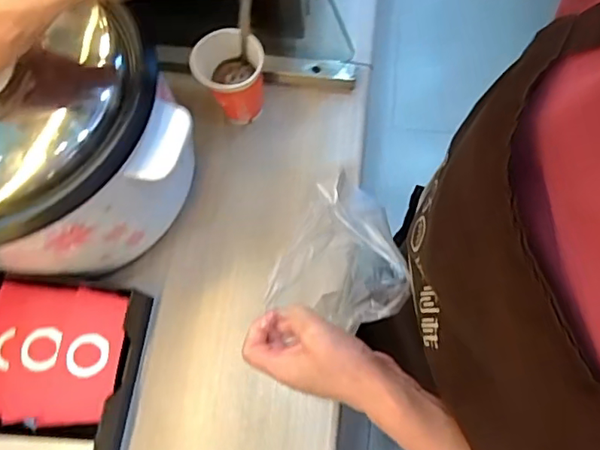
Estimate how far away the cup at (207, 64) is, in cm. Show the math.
Opposite edges: (233, 27), (233, 123)
Actual size ≈ 11.5 cm
Size in pixels = 123 − 27 = 96 px
Focal length ≈ 540 px
Depth = focal length × actual size / size in pixels = 540 × 11.5 / 96 = 64.7 cm
